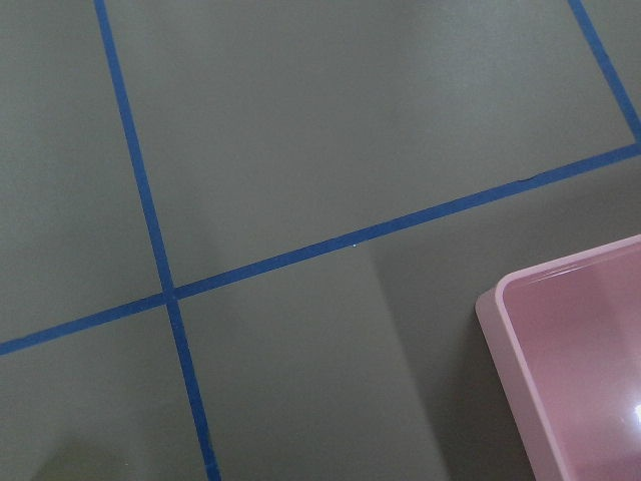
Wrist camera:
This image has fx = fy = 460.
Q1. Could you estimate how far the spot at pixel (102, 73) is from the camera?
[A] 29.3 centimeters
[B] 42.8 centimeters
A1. [B]

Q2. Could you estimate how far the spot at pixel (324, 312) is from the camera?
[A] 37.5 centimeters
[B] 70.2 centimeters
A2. [A]

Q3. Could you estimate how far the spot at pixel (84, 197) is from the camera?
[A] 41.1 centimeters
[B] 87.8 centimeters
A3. [A]

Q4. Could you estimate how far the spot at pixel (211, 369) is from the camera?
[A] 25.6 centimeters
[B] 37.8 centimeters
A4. [B]

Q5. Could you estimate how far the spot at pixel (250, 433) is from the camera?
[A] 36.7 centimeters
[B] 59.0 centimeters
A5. [A]

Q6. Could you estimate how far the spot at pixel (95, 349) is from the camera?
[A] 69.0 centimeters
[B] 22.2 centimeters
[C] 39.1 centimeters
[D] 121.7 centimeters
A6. [C]

